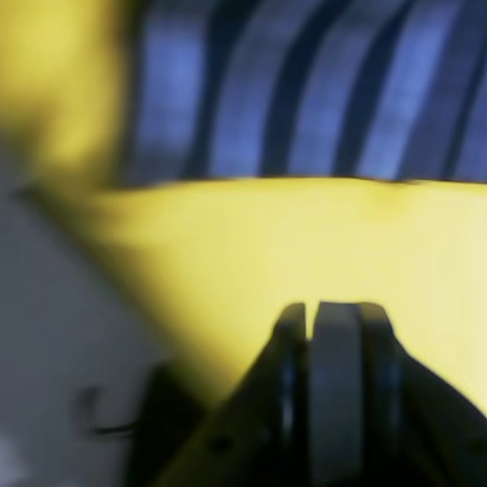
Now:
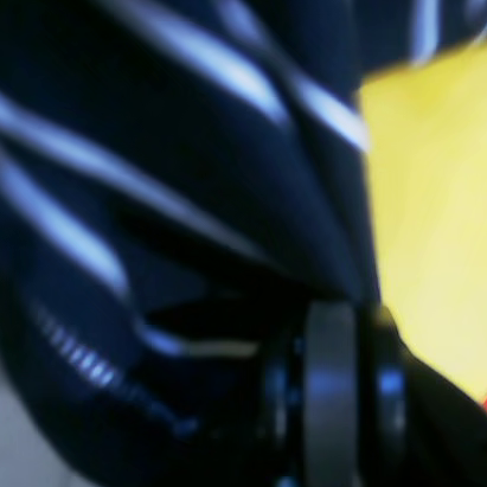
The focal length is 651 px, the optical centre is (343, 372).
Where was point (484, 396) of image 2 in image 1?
out of view
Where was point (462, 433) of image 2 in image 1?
on the gripper
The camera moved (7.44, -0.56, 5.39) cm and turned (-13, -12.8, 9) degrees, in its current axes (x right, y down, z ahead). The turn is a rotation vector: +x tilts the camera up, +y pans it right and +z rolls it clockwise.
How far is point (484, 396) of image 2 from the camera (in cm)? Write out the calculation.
Match in image 1: out of view, so can't triangulate
Estimated depth ~ 27.8 cm
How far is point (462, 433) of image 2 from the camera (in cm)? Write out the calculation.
Match in image 1: it moves with the camera, so can't triangulate
Estimated depth ~ 8.7 cm
